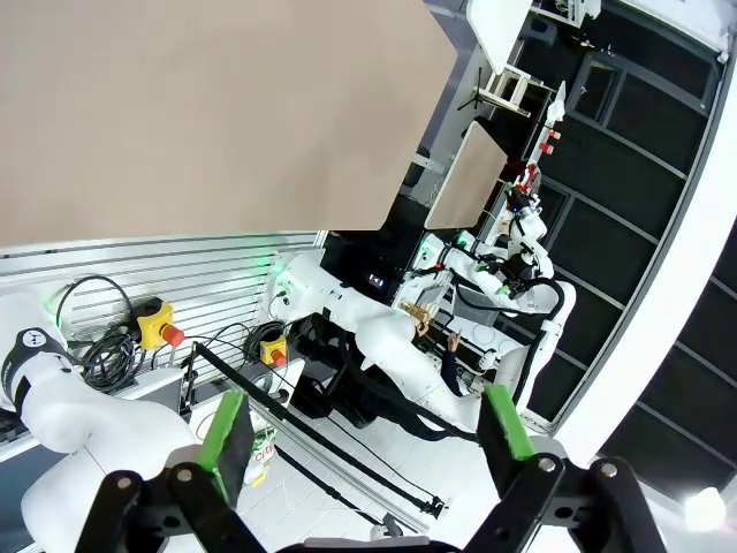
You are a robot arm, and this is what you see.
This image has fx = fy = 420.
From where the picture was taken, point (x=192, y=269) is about 34 inches away.
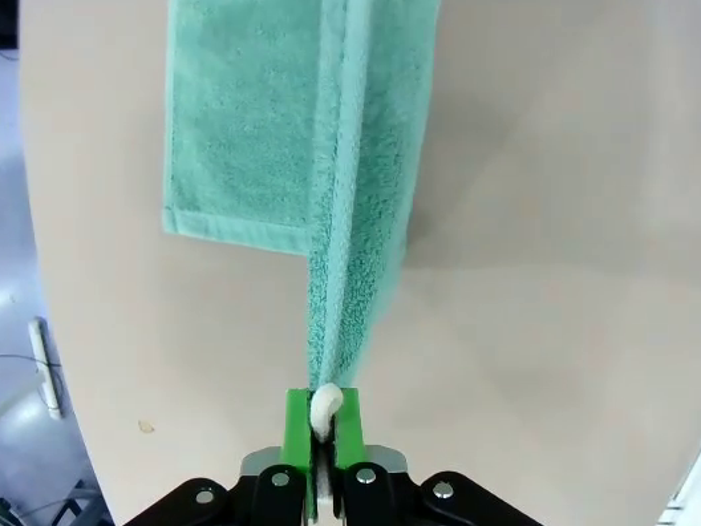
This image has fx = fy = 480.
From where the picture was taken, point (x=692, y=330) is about 11 inches away.
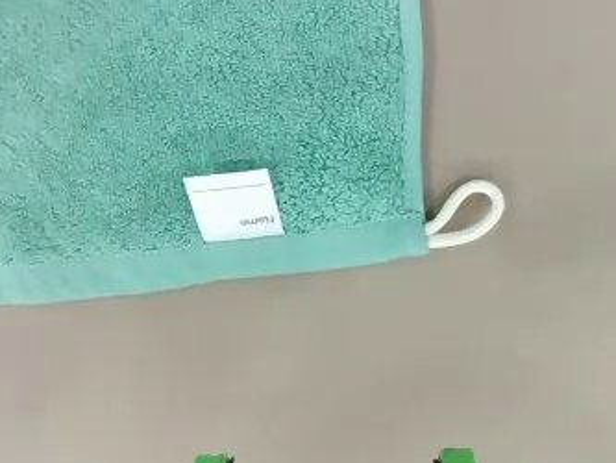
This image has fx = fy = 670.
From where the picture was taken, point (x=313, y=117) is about 9 inches away.
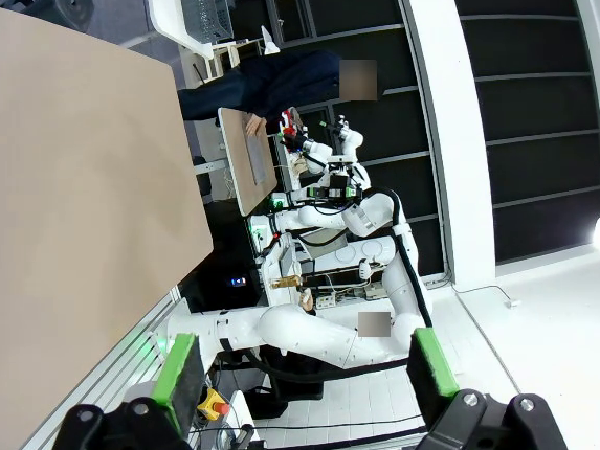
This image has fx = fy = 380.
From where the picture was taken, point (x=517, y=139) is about 165 inches away.
